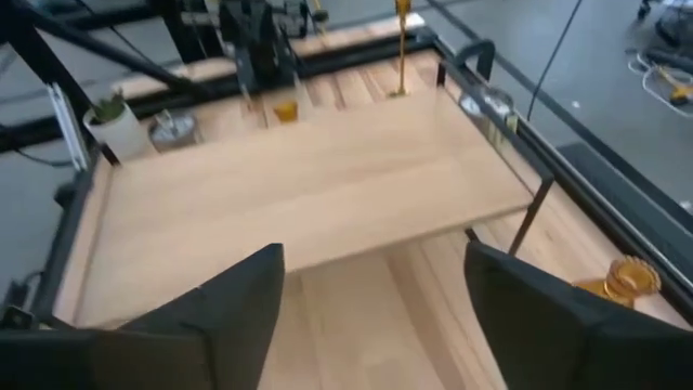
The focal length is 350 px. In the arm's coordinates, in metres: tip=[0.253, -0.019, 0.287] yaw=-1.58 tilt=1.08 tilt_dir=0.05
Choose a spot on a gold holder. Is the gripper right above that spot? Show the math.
Gold holder: pixel (631, 281)
Going straight down, the gripper lands at: (386, 385)
Offset right in the image ≈ 0.226 m
Offset up in the image ≈ 0.091 m
Image right, in the arm's axes = (cos(yaw), sin(yaw)) = (cos(-1.58), sin(-1.58)) = (-0.009, -1.000)
Image up, in the arm's axes = (-sin(yaw), cos(yaw)) = (1.000, -0.009)
Move = offset right * image right + offset up * image up = 0.226 * (-0.009, -1.000) + 0.091 * (1.000, -0.009) = (0.089, -0.227) m
Goal = tip + move = (0.253, -0.019) + (0.089, -0.227) = (0.342, -0.246) m
Distance to move = sqrt(0.089^2 + (-0.227)^2) = 0.244 m
Lined up (within 0.02 m)? 0.244 >= 0.02, so no
